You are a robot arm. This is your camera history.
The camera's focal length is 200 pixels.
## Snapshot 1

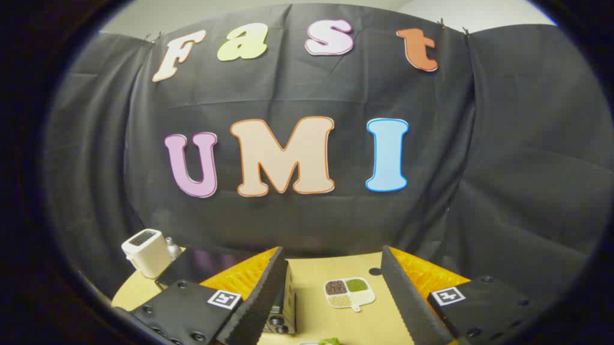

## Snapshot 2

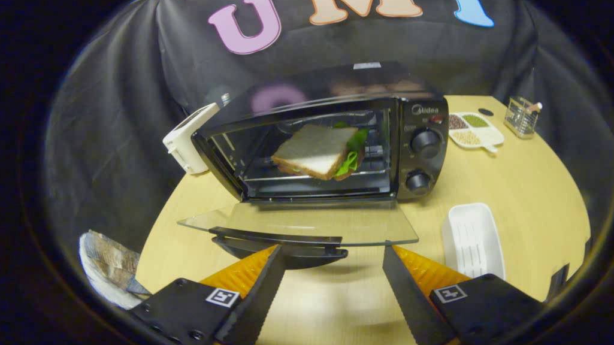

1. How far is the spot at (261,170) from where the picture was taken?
366 mm.
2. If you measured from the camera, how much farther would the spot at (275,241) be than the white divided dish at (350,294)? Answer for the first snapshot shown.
254 mm.
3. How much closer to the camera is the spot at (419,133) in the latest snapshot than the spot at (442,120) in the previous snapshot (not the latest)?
469 mm.
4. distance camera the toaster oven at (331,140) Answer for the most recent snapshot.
283 mm.
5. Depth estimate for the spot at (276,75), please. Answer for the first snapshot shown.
639 mm.
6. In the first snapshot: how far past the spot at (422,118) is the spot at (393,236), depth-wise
99 mm.
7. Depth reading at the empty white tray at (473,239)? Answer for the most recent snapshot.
181 mm.
